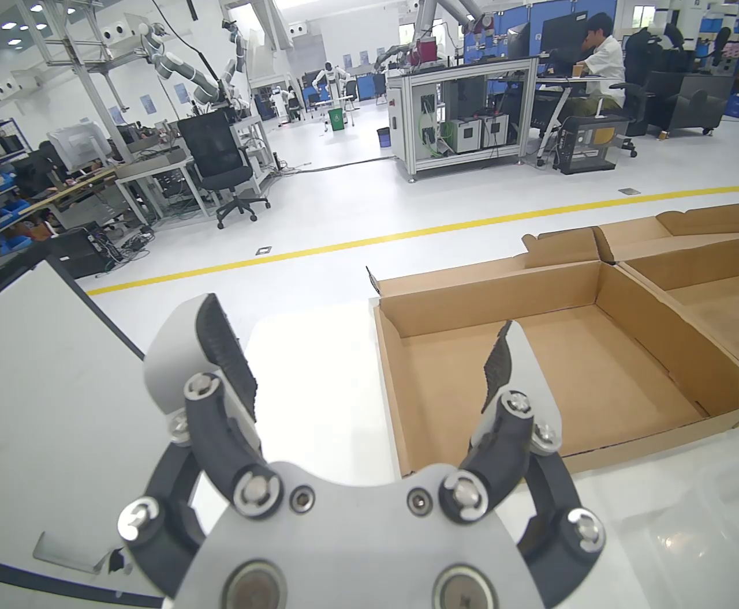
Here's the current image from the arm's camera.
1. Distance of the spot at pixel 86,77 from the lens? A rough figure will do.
Around 2.9 m.
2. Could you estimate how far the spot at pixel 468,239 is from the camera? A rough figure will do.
Around 2.0 m.
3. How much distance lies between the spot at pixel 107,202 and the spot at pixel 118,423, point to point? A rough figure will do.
Around 4.2 m.
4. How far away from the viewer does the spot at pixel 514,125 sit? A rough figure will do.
Around 2.9 m.
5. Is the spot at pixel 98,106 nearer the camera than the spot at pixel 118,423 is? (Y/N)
N.
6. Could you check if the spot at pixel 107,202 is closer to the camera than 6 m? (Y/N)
Y.
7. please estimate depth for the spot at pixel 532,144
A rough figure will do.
Around 3.1 m.
